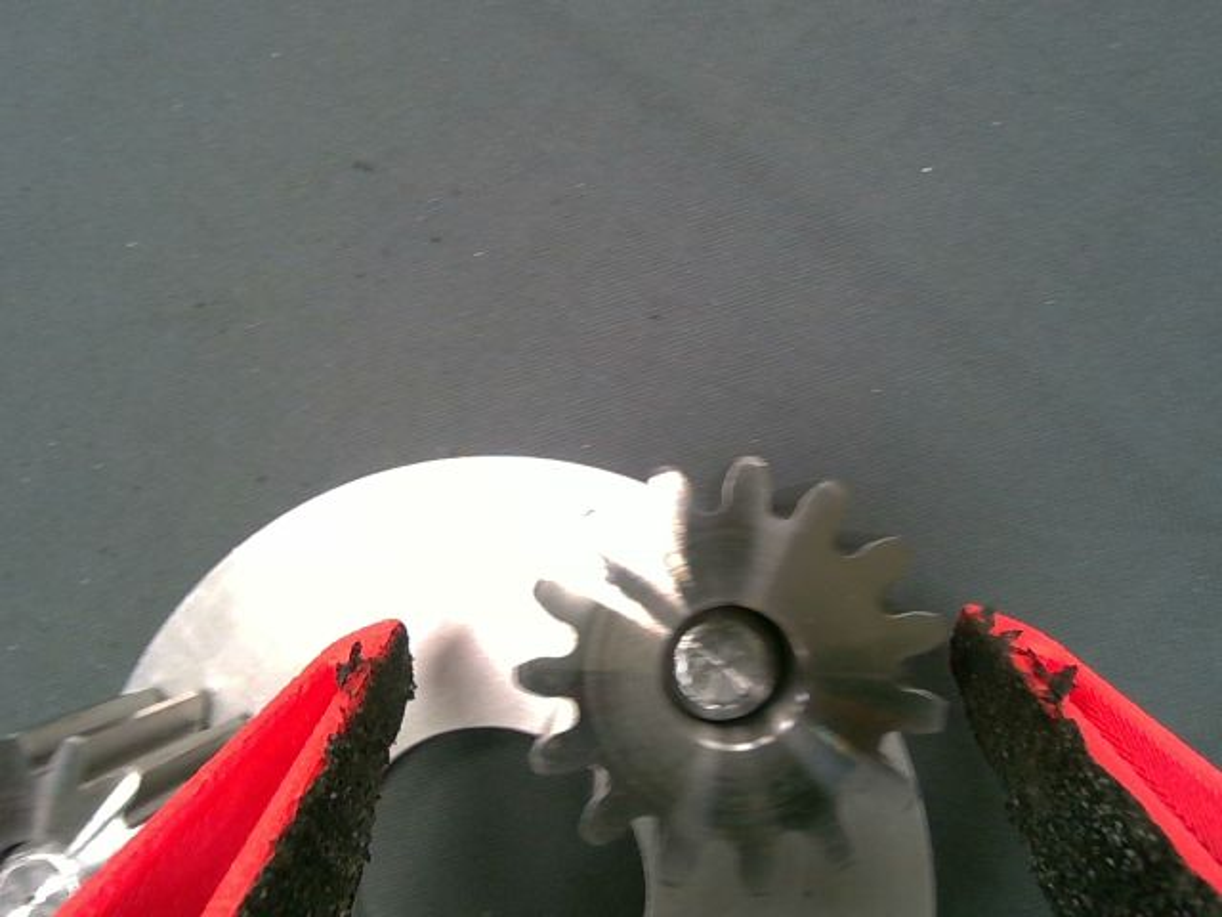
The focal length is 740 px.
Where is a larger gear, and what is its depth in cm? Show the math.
Pixel: (736, 686)
Edge pixels: (582, 816), (877, 541)
Span in pixels = sqrt((877 - 582)^2 + (816 - 541)^2) = 403 px
True span ≈ 4.7 cm
Distance from the camera = focal length * true span / span in pixels = 740 * 4.7 / 403 = 8.6 cm
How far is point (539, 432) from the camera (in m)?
0.125
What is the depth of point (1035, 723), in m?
0.080
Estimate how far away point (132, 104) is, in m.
0.134
